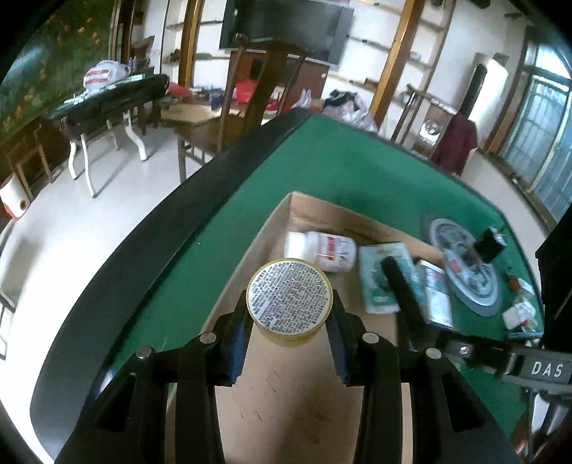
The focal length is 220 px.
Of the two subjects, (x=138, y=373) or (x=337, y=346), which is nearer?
(x=138, y=373)

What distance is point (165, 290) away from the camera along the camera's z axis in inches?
6.17

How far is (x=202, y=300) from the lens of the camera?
0.524 feet

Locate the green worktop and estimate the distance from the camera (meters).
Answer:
[339,167], 0.349 meters

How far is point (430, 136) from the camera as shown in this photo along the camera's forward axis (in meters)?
0.93

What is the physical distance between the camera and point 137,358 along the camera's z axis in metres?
0.06

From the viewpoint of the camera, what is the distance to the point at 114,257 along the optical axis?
158mm

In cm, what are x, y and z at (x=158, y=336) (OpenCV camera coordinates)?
(-9.6, 7.0, 13.2)

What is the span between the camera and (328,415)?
0.12 metres

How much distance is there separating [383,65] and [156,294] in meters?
2.18

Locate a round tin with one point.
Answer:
(289, 298)

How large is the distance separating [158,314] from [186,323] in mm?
24

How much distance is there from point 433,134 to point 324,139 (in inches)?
37.84

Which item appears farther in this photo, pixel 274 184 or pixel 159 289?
pixel 274 184

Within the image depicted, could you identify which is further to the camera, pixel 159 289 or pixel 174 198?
pixel 174 198

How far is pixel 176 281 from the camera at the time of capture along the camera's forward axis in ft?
0.54

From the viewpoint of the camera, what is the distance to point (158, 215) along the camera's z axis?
0.661 ft

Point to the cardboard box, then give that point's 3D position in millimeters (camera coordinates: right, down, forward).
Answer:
[272,228], at (-13, -12, 189)

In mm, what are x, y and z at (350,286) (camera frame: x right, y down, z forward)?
(57, 39, 187)

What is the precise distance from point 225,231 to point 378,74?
2072 millimetres
